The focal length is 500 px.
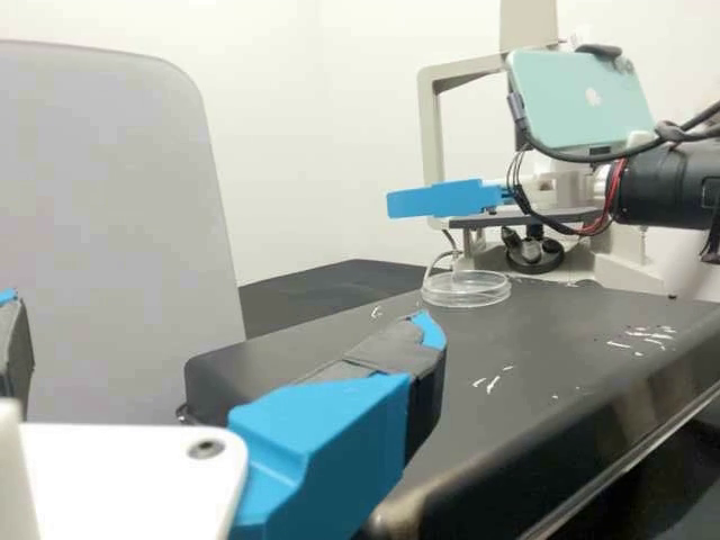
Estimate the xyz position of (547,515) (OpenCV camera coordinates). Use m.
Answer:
(0.085, 0.110, 0.229)

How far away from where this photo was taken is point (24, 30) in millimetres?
878

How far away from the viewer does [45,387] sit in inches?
13.61

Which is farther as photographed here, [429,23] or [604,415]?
[429,23]

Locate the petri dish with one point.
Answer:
(464, 287)

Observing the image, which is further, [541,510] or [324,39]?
[324,39]

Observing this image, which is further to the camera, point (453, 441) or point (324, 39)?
point (324, 39)

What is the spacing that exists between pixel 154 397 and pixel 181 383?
0.02 m

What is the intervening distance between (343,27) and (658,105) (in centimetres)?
74.3

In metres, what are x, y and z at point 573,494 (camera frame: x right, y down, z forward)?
(0.102, 0.105, 0.242)

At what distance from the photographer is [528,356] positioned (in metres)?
0.32

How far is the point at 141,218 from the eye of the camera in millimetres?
383

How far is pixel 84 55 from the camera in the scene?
355 millimetres

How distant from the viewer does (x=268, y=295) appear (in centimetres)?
108.6

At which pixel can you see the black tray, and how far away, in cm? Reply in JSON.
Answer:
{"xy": [586, 360], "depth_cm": 30.0}

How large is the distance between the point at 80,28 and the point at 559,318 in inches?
38.80

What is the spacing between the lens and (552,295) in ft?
1.40

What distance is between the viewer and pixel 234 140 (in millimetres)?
1145

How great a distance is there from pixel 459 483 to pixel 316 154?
1.18 meters
